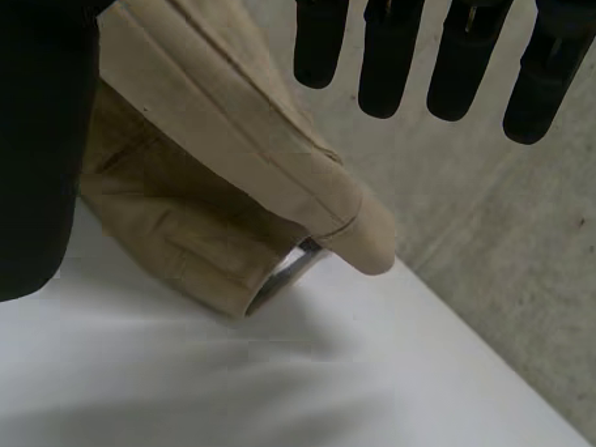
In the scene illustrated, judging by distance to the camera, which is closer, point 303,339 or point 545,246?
point 303,339

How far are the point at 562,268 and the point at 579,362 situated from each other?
0.09 m

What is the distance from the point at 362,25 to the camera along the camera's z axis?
670 mm

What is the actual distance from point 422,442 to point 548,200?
32.2 centimetres

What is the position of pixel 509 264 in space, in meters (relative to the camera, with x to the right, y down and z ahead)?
(0.219, 0.043, 0.528)

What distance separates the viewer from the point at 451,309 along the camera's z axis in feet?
1.83

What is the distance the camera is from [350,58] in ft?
2.21

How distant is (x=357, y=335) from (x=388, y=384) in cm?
4.5

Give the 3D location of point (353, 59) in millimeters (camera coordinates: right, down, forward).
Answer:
(71, -210, 672)

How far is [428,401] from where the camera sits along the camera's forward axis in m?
0.34

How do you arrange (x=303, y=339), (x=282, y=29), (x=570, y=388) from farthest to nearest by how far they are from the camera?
1. (x=282, y=29)
2. (x=570, y=388)
3. (x=303, y=339)

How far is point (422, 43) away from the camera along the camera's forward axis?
61.4 centimetres

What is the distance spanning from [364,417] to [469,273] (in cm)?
31.6

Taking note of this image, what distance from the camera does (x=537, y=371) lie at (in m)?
0.50

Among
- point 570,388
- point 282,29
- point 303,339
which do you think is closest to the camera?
point 303,339

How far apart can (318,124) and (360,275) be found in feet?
0.95

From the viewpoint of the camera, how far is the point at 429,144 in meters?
0.60

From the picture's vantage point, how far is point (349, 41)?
0.68m

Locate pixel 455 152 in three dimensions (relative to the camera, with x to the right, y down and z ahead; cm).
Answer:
(17.6, -7.9, 57.7)

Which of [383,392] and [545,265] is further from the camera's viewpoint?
[545,265]

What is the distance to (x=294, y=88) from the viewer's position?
2.378 ft

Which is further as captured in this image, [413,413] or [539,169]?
[539,169]

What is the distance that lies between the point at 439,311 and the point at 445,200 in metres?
0.13
